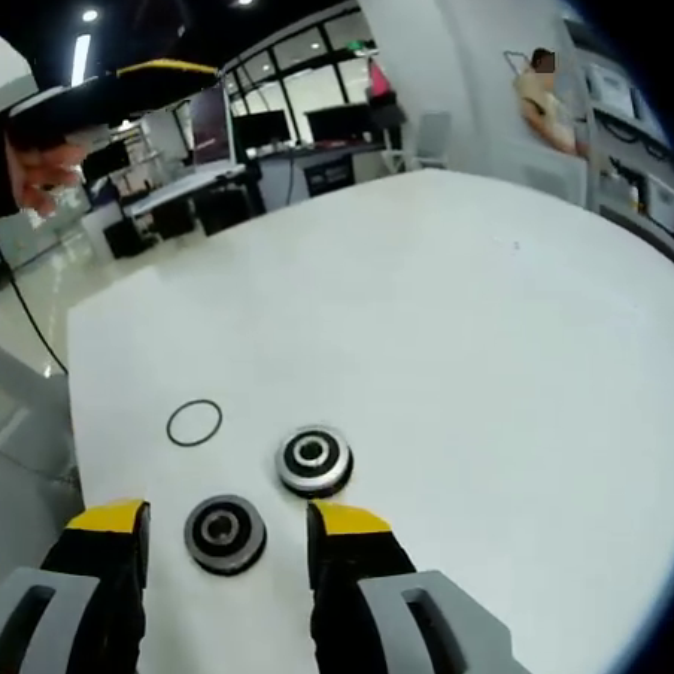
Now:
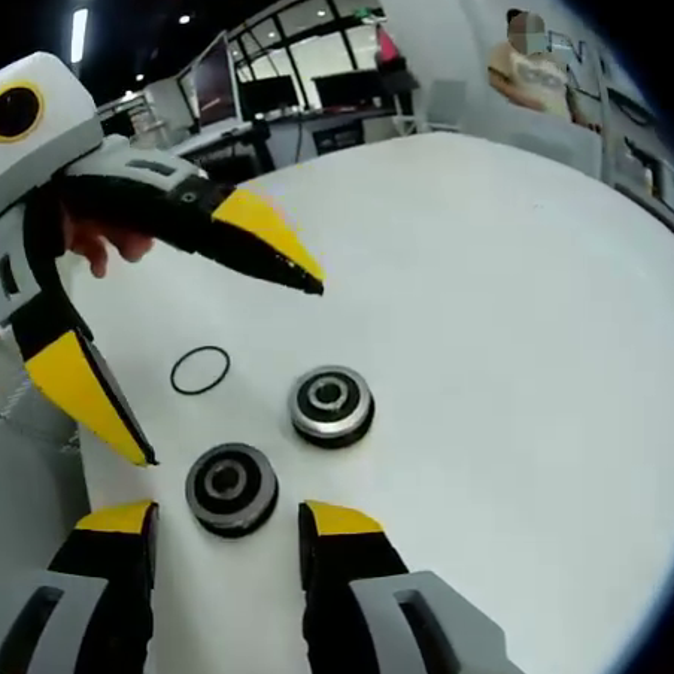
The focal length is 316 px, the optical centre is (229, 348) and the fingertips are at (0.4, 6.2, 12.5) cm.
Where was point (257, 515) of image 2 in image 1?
[249, 558]
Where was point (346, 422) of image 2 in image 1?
[327, 477]
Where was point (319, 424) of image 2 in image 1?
[304, 479]
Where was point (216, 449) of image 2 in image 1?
[211, 500]
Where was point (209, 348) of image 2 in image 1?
[202, 401]
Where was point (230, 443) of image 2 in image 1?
[223, 495]
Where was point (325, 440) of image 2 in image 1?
[309, 493]
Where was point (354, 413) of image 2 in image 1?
[334, 469]
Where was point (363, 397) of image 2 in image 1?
[342, 454]
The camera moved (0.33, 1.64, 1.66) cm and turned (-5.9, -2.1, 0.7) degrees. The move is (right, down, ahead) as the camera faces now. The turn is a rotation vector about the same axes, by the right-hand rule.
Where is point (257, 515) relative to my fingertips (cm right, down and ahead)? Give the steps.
In image 1: (249, 558)
Lens distortion: too large to triangulate
Estimated depth ≈ 11.9 cm
Right of the camera ≈ 1.2 cm
Down from the camera ≈ 7.0 cm
Offset = (right, down, depth) - fingertips = (1.2, 7.0, 11.9) - (0.4, 6.2, 12.5) = (0.8, 0.8, -0.6) cm
Between the fingers? yes
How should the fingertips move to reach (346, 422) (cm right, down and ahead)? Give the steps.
In image 1: (327, 477)
Lens distortion: too large to triangulate
Estimated depth ≈ 13.3 cm
Right of the camera ≈ 5.3 cm
Down from the camera ≈ 3.4 cm
Offset = (right, down, depth) - fingertips = (5.3, 3.4, 13.3) - (0.4, 6.2, 12.5) = (4.9, -2.8, 0.8) cm
Between the fingers? no
